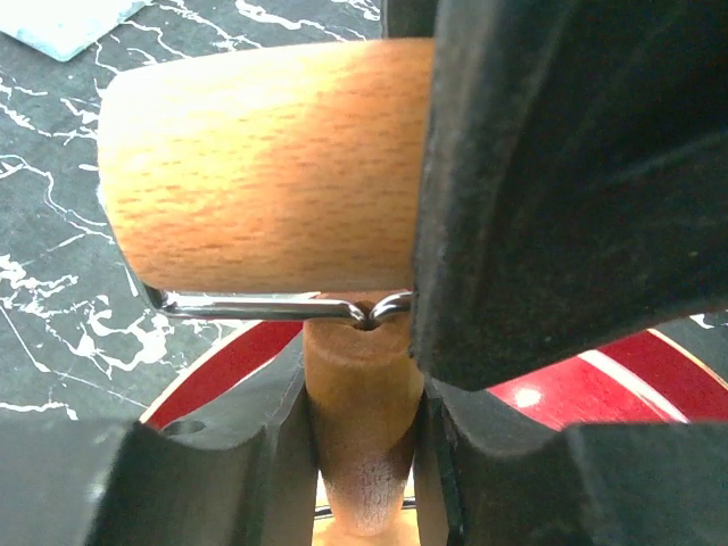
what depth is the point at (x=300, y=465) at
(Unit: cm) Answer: about 8.9 cm
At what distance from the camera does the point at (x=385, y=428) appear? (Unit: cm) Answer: about 9.1 cm
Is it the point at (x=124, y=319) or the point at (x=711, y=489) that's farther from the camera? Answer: the point at (x=124, y=319)
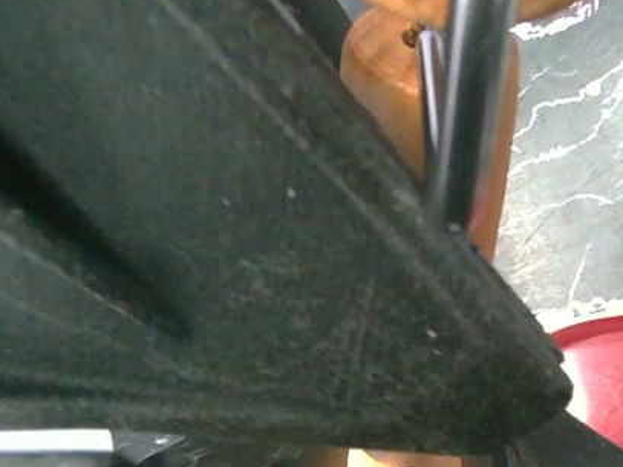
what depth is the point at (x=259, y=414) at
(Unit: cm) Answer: about 6.2 cm
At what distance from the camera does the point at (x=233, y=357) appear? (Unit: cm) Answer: about 5.9 cm
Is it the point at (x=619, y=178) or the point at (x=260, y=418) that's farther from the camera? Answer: the point at (x=619, y=178)
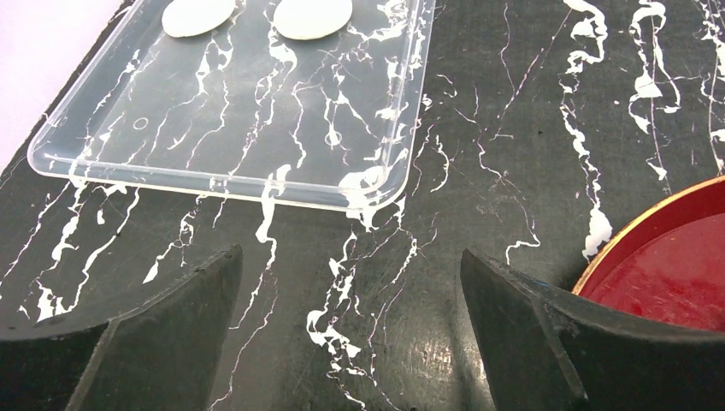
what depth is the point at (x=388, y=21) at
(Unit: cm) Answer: about 28.2 cm
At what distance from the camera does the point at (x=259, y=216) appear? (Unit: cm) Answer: about 21.6 cm
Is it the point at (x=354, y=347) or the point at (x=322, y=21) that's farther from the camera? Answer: the point at (x=322, y=21)
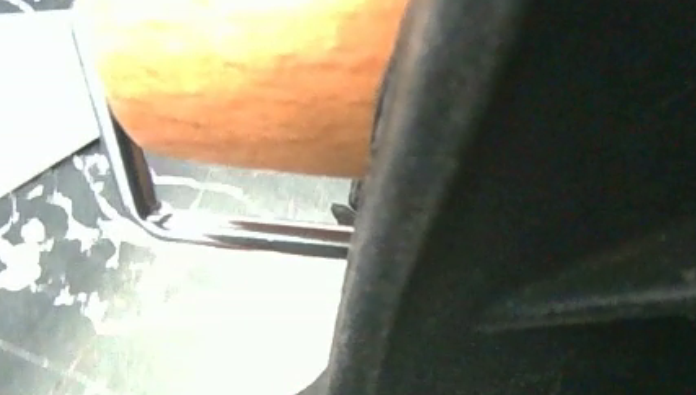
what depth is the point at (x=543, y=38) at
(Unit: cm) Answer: about 3.4 cm
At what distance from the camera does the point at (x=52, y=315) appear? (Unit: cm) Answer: about 24.7 cm
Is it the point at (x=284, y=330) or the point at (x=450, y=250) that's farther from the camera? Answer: the point at (x=284, y=330)
